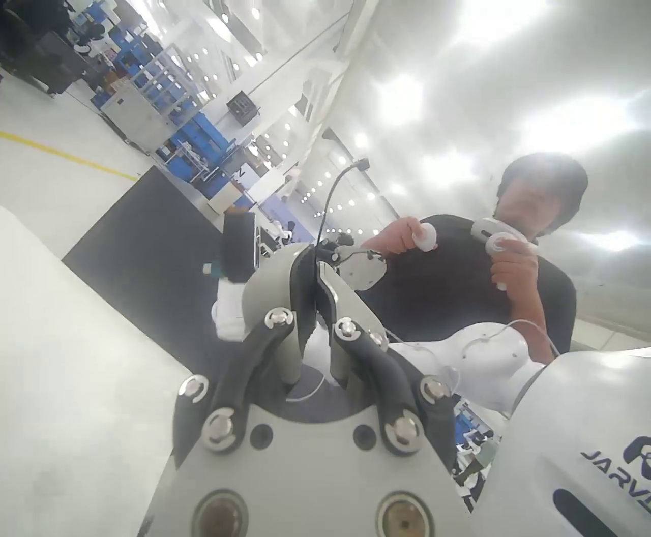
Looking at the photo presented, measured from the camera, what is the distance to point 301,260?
118 mm

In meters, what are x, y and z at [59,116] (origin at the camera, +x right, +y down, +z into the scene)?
(-3.097, -1.828, 2.619)

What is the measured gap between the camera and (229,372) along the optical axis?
7.2cm

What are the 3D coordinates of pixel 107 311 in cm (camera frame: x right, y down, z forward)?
(-44.9, 9.3, 50.1)

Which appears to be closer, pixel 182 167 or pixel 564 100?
pixel 564 100

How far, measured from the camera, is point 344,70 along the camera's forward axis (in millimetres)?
5272

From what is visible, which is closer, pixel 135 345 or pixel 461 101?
pixel 135 345

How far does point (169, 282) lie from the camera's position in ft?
2.54

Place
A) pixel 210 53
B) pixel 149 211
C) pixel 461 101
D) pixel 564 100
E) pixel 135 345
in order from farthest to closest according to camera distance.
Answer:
pixel 210 53
pixel 461 101
pixel 564 100
pixel 149 211
pixel 135 345

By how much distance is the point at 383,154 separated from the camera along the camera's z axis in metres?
6.15

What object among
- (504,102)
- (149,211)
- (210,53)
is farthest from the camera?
(210,53)

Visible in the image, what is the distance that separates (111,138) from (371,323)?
5.35 meters

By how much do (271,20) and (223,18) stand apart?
41.87 inches

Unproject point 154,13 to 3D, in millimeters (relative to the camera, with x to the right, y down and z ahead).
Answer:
(-3138, -4928, 4201)

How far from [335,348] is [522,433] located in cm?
31.5

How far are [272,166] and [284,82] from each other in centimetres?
205.9

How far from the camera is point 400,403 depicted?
63 millimetres

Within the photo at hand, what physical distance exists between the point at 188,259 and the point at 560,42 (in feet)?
15.09

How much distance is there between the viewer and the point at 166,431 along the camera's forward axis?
40.9 centimetres

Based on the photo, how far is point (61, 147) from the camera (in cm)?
221.2

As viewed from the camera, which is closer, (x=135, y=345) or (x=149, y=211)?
(x=135, y=345)

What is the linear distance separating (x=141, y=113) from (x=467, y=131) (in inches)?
231.86

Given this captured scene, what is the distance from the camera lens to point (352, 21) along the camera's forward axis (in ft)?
13.34
